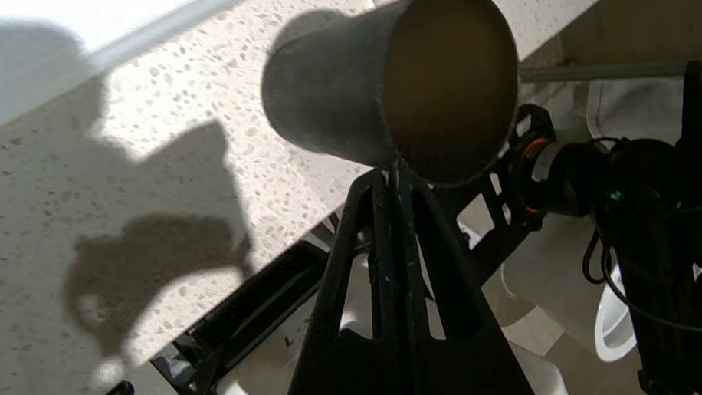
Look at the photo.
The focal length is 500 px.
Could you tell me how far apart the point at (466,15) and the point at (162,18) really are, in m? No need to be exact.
0.16 m.
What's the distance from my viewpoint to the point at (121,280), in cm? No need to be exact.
24 cm.
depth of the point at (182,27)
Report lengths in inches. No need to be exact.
10 in.
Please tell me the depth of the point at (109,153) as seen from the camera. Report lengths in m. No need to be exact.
0.23 m.
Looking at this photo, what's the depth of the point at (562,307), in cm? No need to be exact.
166 cm.
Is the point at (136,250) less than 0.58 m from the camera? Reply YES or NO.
YES.
